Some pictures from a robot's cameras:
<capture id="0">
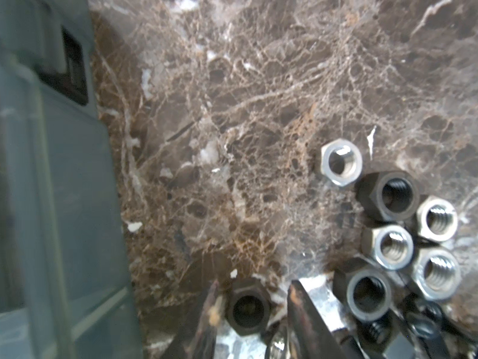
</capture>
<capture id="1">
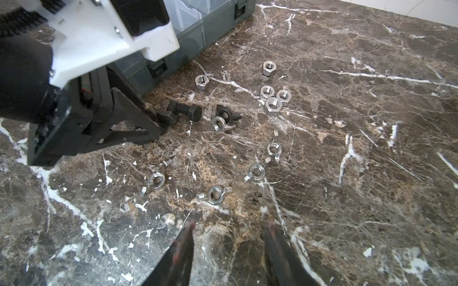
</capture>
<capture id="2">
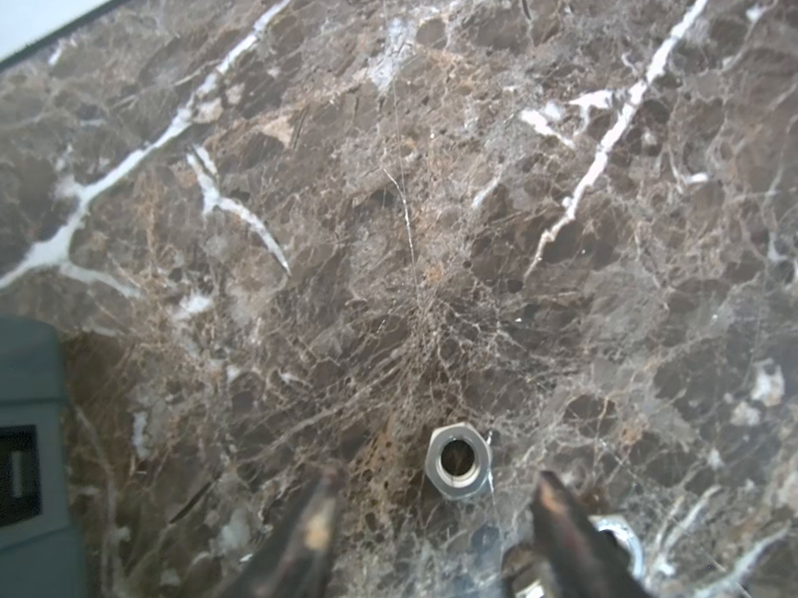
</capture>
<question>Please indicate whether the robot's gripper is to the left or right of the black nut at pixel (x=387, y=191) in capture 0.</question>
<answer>left</answer>
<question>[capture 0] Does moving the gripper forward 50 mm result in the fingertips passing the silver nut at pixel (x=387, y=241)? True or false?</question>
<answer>true</answer>
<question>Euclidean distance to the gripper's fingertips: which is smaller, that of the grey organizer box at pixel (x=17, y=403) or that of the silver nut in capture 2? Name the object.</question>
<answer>the silver nut</answer>
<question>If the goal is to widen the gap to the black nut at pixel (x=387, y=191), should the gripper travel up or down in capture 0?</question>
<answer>down</answer>
